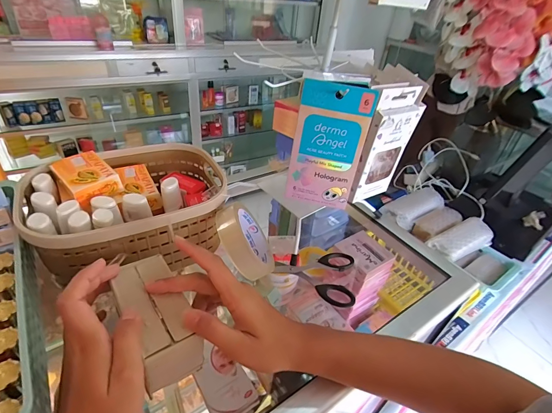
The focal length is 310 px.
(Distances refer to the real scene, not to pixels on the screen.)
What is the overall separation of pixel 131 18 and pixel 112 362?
6.042 ft

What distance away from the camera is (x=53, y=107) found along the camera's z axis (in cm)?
141.7

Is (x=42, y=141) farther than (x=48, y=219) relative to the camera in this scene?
Yes

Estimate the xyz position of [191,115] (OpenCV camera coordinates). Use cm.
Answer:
(-46.5, -49.8, 170.7)

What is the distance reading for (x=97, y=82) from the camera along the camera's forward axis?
144.8 cm

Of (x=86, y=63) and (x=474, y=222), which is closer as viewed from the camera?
(x=474, y=222)

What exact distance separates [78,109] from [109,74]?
0.243 m

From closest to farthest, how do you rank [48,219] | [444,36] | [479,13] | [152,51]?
[48,219] < [479,13] < [444,36] < [152,51]

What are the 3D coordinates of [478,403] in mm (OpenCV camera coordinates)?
(188, 184, 290)

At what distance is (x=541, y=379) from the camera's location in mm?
1390

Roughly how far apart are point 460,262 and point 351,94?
0.654 meters

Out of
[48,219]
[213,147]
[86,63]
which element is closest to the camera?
[48,219]

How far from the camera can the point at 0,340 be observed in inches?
9.88

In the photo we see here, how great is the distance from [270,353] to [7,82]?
1722 millimetres

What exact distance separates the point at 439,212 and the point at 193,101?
1.359 meters

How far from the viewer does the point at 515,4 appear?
794 millimetres

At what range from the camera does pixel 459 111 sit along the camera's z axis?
6.758 feet

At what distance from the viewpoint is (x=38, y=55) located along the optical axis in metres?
1.340

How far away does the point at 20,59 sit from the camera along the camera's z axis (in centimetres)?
132.2

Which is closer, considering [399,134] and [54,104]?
[399,134]

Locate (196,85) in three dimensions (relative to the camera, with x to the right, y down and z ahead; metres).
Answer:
(-0.414, -0.631, 1.617)

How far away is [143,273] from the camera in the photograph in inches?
11.69

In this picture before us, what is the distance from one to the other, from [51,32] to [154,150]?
1.427 m
